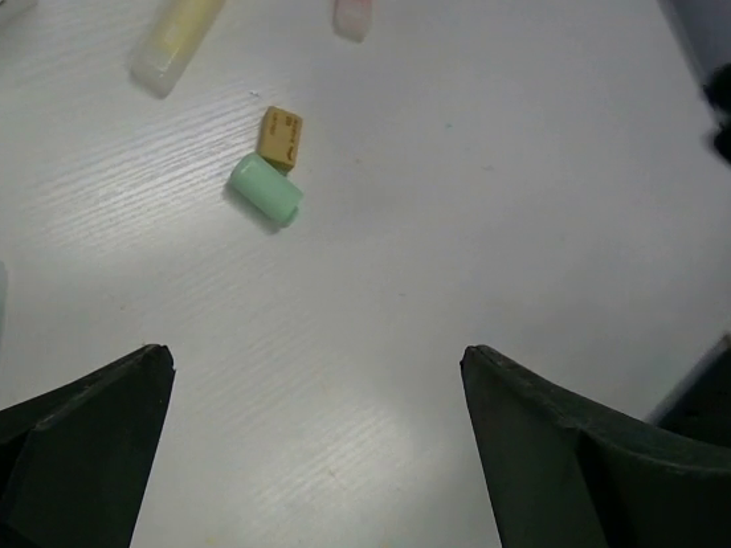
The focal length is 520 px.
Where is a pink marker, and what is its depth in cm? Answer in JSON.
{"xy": [355, 0], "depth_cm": 34.2}
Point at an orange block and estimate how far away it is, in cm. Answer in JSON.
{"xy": [281, 137], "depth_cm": 30.6}
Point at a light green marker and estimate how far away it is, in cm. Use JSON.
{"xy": [266, 191], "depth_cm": 29.4}
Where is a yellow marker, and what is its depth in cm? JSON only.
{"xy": [180, 33], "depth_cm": 29.0}
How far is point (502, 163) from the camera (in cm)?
38.8
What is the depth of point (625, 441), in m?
0.08
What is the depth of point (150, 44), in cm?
28.5
